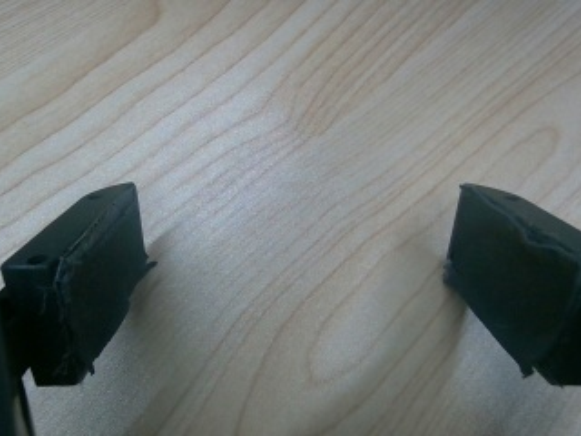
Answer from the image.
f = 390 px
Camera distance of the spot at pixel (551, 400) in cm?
9.4 cm.
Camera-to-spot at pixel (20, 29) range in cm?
13.1 cm.
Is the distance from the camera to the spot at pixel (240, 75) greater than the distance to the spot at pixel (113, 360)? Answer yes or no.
Yes.
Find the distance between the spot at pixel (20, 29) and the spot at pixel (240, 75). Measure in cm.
8.0 cm.
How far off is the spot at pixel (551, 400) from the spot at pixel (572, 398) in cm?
0.5 cm.
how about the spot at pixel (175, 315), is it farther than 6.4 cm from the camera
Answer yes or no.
Yes.
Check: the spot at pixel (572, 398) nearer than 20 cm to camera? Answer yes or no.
Yes.
